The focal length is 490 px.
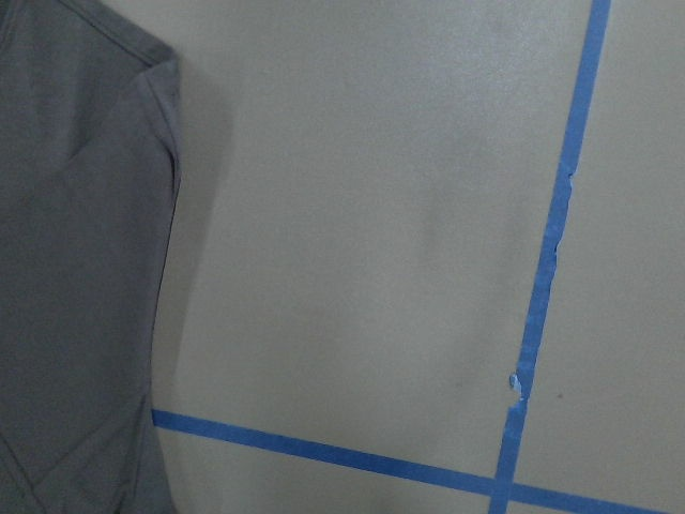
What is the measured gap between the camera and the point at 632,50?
0.874 feet

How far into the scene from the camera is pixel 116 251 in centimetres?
27.4

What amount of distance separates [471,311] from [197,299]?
15.2 centimetres

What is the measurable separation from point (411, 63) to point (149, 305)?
197 mm

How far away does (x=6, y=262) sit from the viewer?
0.908 ft

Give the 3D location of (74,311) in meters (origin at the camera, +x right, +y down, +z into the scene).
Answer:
(-0.150, 0.031, 0.275)

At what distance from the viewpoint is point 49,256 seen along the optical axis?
27.5 cm

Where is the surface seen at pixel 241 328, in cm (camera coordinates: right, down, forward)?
(-5.7, 4.1, 27.6)

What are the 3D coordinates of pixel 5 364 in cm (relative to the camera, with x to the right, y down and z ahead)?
(-19.0, 6.1, 27.7)

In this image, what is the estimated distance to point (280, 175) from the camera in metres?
0.274

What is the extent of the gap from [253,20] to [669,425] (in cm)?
31.8

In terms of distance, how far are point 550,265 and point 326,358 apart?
132mm

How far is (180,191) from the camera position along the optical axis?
27.7 centimetres

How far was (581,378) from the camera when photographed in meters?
0.268

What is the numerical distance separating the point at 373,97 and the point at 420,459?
0.201 meters

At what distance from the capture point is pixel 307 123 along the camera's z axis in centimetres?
27.4

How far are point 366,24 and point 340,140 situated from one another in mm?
66

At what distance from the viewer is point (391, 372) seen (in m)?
0.272
